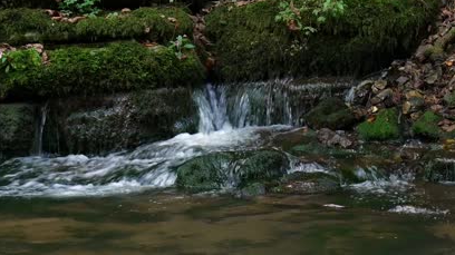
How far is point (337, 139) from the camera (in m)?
6.750
